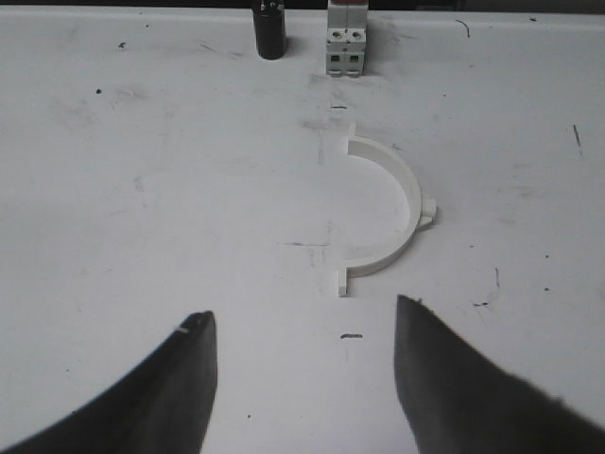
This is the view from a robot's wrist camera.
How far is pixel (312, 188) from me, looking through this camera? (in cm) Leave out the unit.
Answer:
39.6
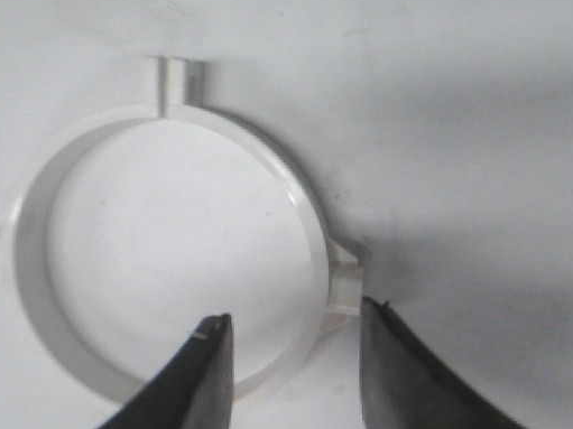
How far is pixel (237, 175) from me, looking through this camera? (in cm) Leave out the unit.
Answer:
20.6
